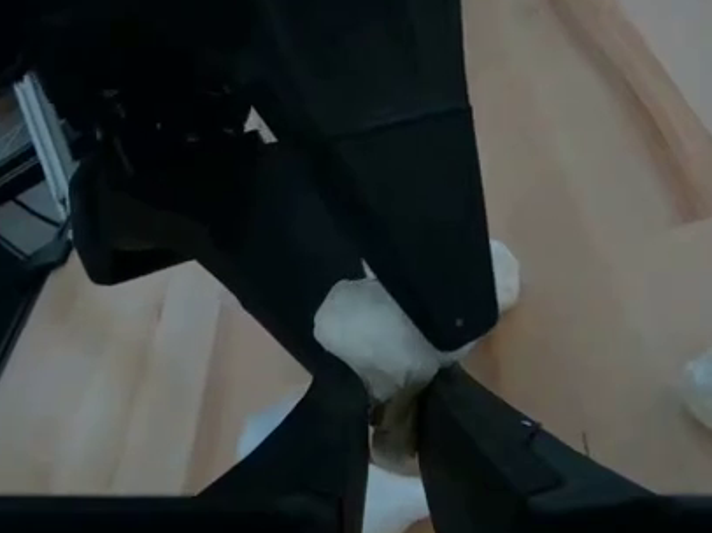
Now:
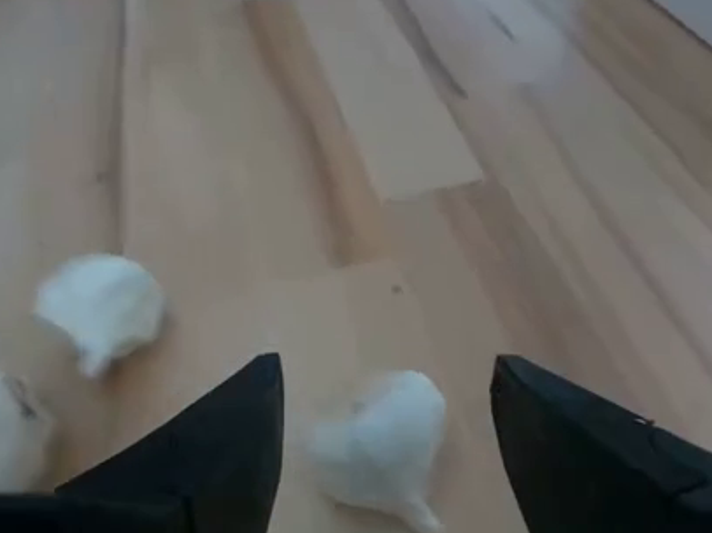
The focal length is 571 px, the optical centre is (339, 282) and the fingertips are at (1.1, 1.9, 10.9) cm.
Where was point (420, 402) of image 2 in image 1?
out of view
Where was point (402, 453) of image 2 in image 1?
out of view
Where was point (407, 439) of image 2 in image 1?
out of view
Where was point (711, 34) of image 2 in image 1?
out of view
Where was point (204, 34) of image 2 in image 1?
[512, 30]
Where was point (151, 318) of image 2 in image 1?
[514, 286]
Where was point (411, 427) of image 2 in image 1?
out of view
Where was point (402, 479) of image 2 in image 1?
out of view
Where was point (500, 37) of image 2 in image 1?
out of view
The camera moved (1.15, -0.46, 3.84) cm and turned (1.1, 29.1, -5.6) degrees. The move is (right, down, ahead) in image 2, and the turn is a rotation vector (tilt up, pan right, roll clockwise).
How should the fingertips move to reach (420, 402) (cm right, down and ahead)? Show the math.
Match in image 1: out of view, so can't triangulate
Estimated depth ~ 13.6 cm
Right of the camera = (x - centre x) * depth / focal length = (420 - 339) * 13.6 / 571 = 1.9 cm
Down from the camera = (y - centre y) * depth / focal length = (402 - 282) * 13.6 / 571 = 2.9 cm
Offset = (right, down, depth) - fingertips = (1.9, 2.9, 13.6) - (1.1, 1.9, 10.9) = (0.8, 1.0, 2.7) cm
Between the fingers? no
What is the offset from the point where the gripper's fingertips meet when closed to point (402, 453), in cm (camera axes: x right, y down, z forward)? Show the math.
Match in image 1: out of view, so can't triangulate
Estimated depth ~ 13.1 cm
Right of the camera = (x - centre x) * depth / focal length = (402 - 339) * 13.1 / 571 = 1.4 cm
Down from the camera = (y - centre y) * depth / focal length = (453 - 282) * 13.1 / 571 = 3.9 cm
Offset = (right, down, depth) - fingertips = (1.4, 3.9, 13.1) - (1.1, 1.9, 10.9) = (0.3, 2.0, 2.2) cm
Between the fingers? no
